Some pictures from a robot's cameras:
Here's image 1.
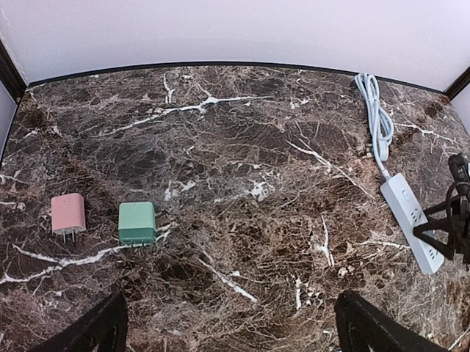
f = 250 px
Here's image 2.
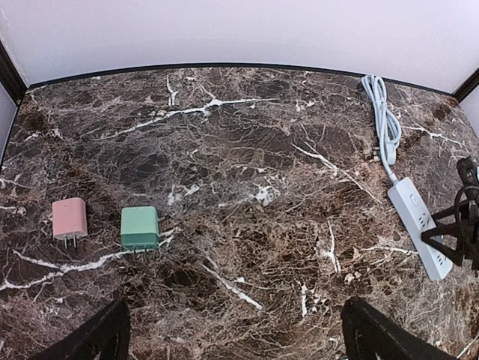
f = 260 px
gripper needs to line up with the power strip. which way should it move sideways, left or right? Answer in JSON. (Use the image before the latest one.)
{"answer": "right"}
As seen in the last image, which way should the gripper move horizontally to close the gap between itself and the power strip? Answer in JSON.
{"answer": "right"}
